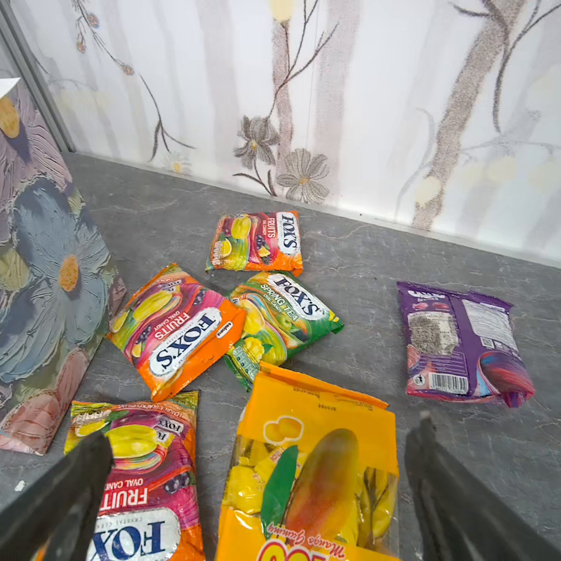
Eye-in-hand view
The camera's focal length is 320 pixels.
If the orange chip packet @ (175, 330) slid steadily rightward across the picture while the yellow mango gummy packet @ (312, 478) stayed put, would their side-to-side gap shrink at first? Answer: Yes.
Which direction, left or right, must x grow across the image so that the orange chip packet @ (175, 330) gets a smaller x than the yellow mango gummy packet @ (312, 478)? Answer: Right.
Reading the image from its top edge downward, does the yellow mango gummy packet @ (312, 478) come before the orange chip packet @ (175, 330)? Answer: No.
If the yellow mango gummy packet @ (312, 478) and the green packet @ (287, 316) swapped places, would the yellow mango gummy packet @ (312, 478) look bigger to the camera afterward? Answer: No.
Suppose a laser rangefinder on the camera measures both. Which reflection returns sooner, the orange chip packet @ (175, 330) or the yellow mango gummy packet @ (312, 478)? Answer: The yellow mango gummy packet.
